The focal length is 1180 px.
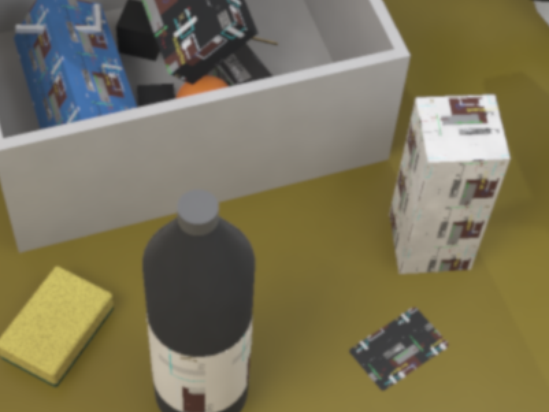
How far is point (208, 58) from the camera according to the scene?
1.20 meters

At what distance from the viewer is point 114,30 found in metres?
1.36

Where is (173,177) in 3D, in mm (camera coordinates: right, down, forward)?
(-100, -28, 1174)

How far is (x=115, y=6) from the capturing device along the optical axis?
4.502 ft

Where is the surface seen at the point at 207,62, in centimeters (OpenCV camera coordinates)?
(-6.8, -14.5, 120.2)

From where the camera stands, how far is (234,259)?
899mm

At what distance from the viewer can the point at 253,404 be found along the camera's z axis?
1112 mm

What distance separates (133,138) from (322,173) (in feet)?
0.79

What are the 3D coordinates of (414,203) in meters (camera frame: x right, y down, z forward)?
(0.131, -0.003, 1.107)

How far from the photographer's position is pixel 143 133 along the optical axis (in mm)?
1101

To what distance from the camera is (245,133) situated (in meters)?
1.15

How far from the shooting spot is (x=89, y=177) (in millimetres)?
1129

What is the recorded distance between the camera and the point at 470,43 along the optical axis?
1377 millimetres
